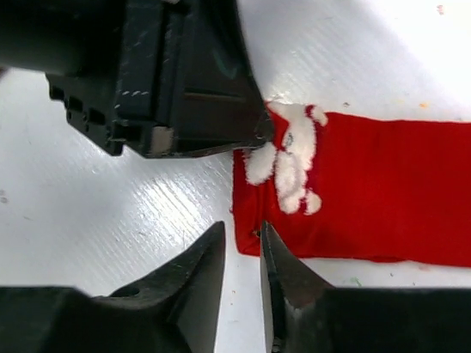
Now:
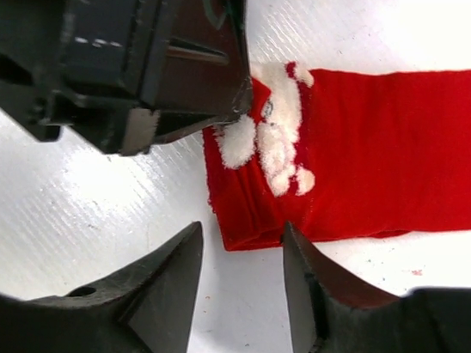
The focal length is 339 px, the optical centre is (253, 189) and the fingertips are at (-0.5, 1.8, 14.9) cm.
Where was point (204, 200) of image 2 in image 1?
[227, 210]
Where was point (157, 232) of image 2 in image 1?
[191, 236]
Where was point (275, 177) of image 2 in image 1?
[287, 197]
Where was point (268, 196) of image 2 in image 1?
[276, 210]
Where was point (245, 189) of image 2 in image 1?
[259, 202]
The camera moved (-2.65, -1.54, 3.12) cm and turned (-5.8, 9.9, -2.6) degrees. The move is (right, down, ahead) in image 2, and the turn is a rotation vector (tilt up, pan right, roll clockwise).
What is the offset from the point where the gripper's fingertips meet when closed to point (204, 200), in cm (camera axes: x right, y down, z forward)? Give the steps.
Same point in image 1: (227, 210)
Lens distortion: small
Corrected for the turn = (227, 210) rotated by (5.8, -9.9, 2.6) degrees = (167, 173)
Parallax in x = 167 - 204 = -37 px
Pixels from centre = 167 - 253 = -86 px
Depth = (focal length * move right - pixels from centre * move ahead) / parallax = (339 * (-2.65) - (-86) * 3.12) / (-37) = (-898.35 - (-268.32)) / (-37) = -630.03 / (-37) = 17.0 cm
Right of the camera = (x - centre x) * depth / focal length = (204 - 253) * 17.0 / 339 = -2.5 cm
Down from the camera = (y - centre y) * depth / focal length = (200 - 189) * 17.0 / 339 = 0.6 cm
Offset = (right, down, depth) - fingertips = (-2.5, 0.6, 17.0) - (-0.5, 1.8, 14.9) = (-2.0, -1.2, 2.1) cm
Between the fingers? no
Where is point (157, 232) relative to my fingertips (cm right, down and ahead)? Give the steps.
Same point in image 1: (191, 236)
Lens distortion: small
Corrected for the turn = (191, 236) rotated by (5.8, -9.9, 2.6) degrees = (127, 198)
Parallax in y = 198 - 232 = -34 px
Pixels from centre = 198 - 189 = 9 px
Depth = (focal length * move down - pixels from centre * move ahead) / parallax = (339 * (-1.54) - 9 * 3.12) / (-34) = (-522.06 - 28.08) / (-34) = -550.14 / (-34) = 16.2 cm
Right of the camera = (x - centre x) * depth / focal length = (157 - 253) * 16.2 / 339 = -4.6 cm
Down from the camera = (y - centre y) * depth / focal length = (232 - 189) * 16.2 / 339 = 2.1 cm
Offset = (right, down, depth) - fingertips = (-4.6, 2.1, 16.2) - (-0.5, 1.8, 14.9) = (-4.1, 0.3, 1.3) cm
Between the fingers? maybe
